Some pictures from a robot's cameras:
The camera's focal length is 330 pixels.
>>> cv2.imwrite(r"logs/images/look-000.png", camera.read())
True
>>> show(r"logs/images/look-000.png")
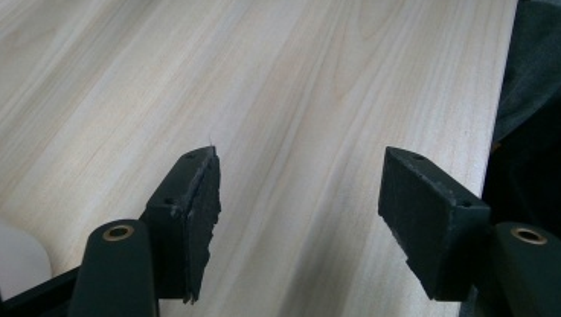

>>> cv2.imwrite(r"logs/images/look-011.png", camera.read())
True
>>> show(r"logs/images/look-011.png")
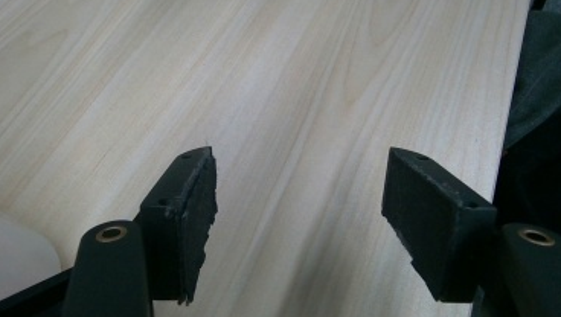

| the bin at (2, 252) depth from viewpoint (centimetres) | 9.3 |
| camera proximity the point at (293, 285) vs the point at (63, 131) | point at (293, 285) |
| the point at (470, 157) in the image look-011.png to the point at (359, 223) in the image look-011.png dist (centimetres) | 6.0 |
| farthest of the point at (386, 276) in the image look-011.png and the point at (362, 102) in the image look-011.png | point at (362, 102) in the image look-011.png |
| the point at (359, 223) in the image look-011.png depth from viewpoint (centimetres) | 13.9 |
